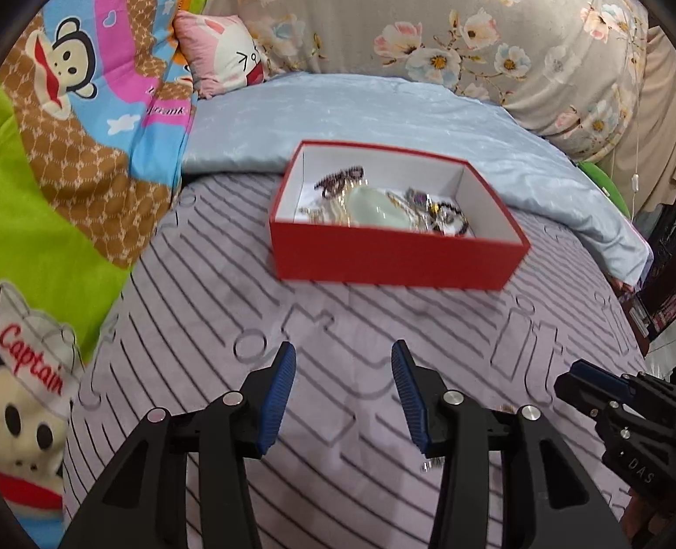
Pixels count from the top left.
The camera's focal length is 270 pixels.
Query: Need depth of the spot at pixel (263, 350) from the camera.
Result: 188 millimetres.
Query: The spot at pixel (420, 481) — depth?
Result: 131 millimetres.
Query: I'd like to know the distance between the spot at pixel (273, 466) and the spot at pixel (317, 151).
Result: 336 millimetres.
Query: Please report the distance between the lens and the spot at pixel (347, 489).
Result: 128 millimetres.
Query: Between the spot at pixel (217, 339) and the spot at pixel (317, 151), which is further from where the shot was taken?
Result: The spot at pixel (317, 151).
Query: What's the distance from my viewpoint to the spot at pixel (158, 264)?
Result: 233 millimetres.
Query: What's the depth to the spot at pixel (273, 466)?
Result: 134 millimetres.
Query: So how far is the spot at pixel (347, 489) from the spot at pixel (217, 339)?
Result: 143 millimetres.
